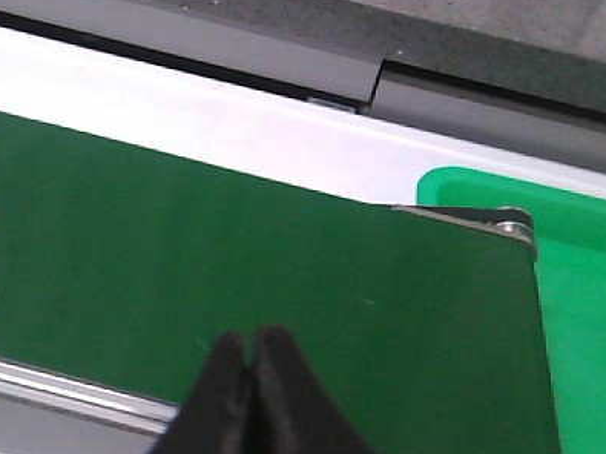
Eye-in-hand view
**depth from camera for point column 550, row 243
(Unit: inches) Roughly is fine. Just the number.**
20

**does point column 373, row 246 exceed 20 in in distance from the camera
Yes or no?**
no

**How far back from the lens is point column 229, row 217 (inches)? Roughly is fine. Just the number.**
15

**Tell me the distance from the viewpoint to point column 438, row 112. (Unit: inches) Roughly is fine. Just the number.**
23

**Which object has the greater depth, point column 42, row 321 or point column 146, row 54?**
point column 146, row 54

**Distance, point column 373, row 246 to point column 229, row 217 (inches)? Roughly is fine. Just the number.**
3

**Now find how far point column 42, row 321 is from point column 146, row 54. (Unit: inches) Roughly is fine. Just the number.**
13

